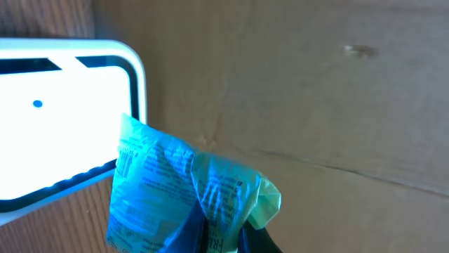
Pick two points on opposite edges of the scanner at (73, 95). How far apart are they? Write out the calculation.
Actual size ≈ 8.4 cm
Opposite edges: (73, 39), (73, 190)
Apparent size = 190 − 39 = 151 px
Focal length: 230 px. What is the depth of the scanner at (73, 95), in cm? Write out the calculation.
Depth = focal length × actual size / apparent size = 230 × 8.4 / 151 = 12.8 cm
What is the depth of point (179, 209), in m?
0.092
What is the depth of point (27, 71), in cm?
10.0
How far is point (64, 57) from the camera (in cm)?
11.1
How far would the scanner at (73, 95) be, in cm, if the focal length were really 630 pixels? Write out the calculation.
Depth = focal length × actual size / apparent size = 630 × 8.4 / 151 = 35.0 cm
